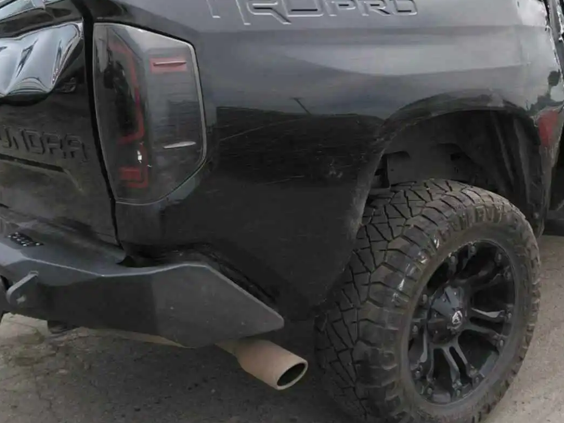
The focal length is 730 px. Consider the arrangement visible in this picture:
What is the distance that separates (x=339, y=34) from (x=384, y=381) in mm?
1081

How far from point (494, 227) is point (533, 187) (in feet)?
1.41

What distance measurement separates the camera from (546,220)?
10.4 feet

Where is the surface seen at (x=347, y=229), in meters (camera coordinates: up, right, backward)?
(-0.06, 0.20, -2.23)

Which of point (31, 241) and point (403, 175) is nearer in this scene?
point (31, 241)

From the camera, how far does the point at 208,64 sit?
1.90 m

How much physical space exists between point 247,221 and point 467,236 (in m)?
0.84

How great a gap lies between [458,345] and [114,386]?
54.9 inches

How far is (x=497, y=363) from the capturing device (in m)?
2.68

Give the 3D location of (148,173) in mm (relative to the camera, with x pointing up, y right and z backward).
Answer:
(98, -334, -1906)

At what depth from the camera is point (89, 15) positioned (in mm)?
1900

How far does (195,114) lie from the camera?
1901 mm

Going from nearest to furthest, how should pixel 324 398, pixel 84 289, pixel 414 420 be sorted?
1. pixel 84 289
2. pixel 414 420
3. pixel 324 398

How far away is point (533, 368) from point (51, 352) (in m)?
2.08

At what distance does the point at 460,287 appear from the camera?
258cm

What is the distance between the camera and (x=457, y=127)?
2685mm

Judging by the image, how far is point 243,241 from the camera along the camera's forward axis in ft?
6.80

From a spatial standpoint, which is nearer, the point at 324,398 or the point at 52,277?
the point at 52,277

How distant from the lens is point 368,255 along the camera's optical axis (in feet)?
7.64

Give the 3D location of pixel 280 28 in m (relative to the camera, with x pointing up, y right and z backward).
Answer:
(0.50, 0.00, -2.00)

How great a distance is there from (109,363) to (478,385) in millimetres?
1568

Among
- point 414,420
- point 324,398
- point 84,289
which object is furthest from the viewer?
point 324,398

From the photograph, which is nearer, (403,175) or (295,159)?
(295,159)
